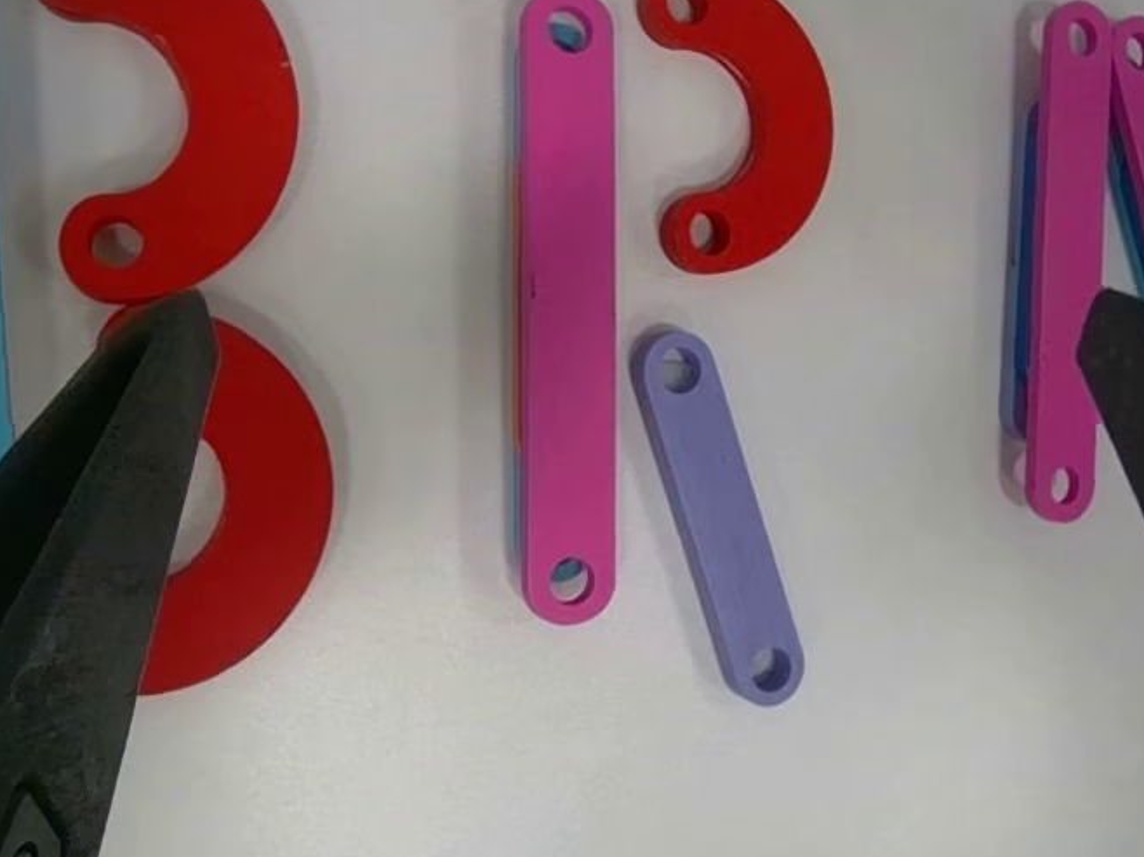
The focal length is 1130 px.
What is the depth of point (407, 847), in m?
0.229
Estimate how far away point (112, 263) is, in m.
0.206
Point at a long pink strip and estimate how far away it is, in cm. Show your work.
Pixel: (1078, 66)
Endpoints: (1056, 520), (1075, 2)
Span in the image = sqrt((1075 - 1056)^2 + (520 - 2)^2) = 518 px
Physical span ≈ 13.0 cm
Depth = focal length * physical span / span in the image = 1130 * 13.0 / 518 = 28.4 cm
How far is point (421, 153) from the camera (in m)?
0.230
